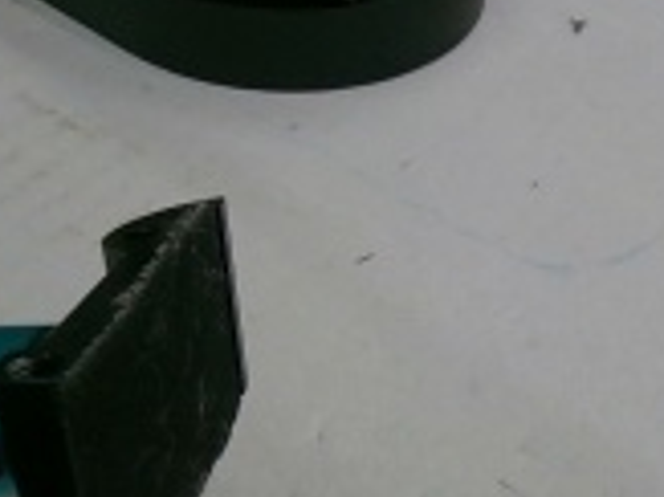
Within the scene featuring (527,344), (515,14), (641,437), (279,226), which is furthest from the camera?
(515,14)

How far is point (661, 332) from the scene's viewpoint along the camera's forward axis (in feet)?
0.736

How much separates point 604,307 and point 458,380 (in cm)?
4.8

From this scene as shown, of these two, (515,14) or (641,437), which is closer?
(641,437)

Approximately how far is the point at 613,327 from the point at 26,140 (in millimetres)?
177

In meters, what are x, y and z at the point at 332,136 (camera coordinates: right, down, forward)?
(0.001, -0.034, 0.281)

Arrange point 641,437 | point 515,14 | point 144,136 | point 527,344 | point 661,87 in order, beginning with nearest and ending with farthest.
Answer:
1. point 641,437
2. point 527,344
3. point 144,136
4. point 661,87
5. point 515,14

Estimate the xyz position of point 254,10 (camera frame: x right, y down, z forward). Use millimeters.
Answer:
(-22, -71, 277)

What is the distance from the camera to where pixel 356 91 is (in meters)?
0.299

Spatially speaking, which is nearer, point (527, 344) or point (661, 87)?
point (527, 344)

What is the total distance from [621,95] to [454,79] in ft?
0.192

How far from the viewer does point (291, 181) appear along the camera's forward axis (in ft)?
0.873

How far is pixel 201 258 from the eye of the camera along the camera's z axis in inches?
4.12

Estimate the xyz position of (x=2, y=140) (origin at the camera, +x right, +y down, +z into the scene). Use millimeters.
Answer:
(-93, -31, 277)

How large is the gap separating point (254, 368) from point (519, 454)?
6.6 cm

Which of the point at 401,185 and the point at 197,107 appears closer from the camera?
the point at 401,185

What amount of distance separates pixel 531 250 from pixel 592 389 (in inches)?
1.95

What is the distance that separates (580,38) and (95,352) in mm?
285

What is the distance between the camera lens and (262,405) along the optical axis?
0.210 m

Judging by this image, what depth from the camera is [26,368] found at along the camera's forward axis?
77mm

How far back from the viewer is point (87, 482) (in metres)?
0.077

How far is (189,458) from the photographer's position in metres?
0.098

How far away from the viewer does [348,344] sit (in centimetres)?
22.2
